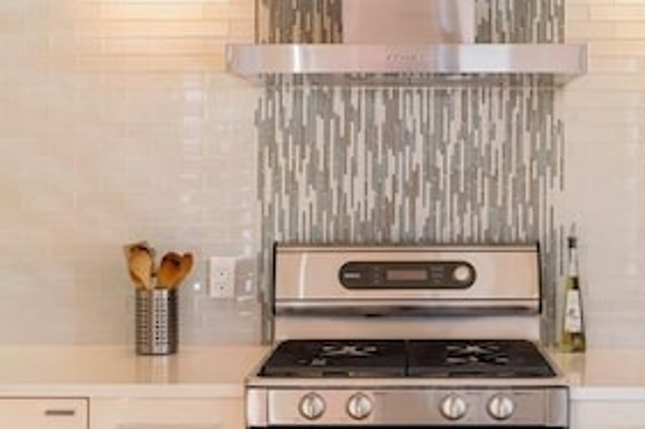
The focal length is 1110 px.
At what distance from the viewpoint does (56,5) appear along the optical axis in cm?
334

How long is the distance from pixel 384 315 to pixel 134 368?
728 millimetres

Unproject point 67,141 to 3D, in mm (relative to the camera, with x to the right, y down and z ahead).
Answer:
(-755, -221, 3356)

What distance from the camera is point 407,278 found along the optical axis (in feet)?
10.5

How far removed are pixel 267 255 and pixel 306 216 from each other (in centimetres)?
16

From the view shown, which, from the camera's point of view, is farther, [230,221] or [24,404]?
[230,221]

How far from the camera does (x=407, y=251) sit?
322 centimetres

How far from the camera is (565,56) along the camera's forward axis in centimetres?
278

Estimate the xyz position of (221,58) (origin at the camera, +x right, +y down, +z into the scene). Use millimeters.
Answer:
(-298, -465, 3308)

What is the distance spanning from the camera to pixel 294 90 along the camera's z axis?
3295mm

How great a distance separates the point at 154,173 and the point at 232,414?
887mm

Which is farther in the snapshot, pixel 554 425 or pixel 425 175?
pixel 425 175

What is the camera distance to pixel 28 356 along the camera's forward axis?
3.18 meters

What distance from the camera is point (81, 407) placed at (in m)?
2.79

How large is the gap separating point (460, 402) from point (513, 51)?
2.92 ft

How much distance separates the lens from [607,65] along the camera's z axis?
322 cm

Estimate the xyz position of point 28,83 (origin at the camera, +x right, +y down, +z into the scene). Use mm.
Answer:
(-871, -392, 3359)

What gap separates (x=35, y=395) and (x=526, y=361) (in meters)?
1.24

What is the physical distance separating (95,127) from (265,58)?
75 cm

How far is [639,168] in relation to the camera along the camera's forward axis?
10.6ft
